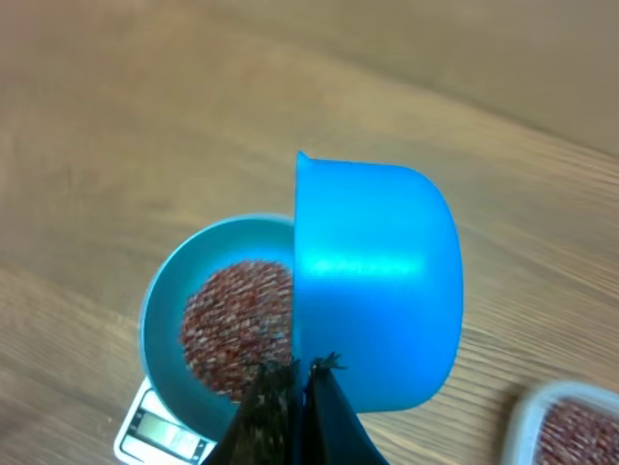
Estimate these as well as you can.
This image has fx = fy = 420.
Q: Under 21 cm from the camera, pixel (x=466, y=94)? Return JSON.
A: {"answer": false}
Q: what is distance of pixel (x=546, y=118) to the camera
Answer in centimetres. Return JSON.
A: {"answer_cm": 49.1}
Q: dist pixel (x=283, y=164) to pixel (x=19, y=349)? Answer in centimetres. Return JSON.
A: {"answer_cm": 30.9}
Q: What depth does the camera see pixel (x=19, y=349) at? Answer in centimetres. Return JSON.
A: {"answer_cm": 38.2}
Q: how far between pixel (x=546, y=118) and pixel (x=578, y=368)
Answer in centimetres. Return JSON.
A: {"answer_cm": 28.0}
Q: From where this photo was taken, how far away is pixel (x=533, y=239)? Answer in centimetres. Return JSON.
A: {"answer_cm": 44.5}
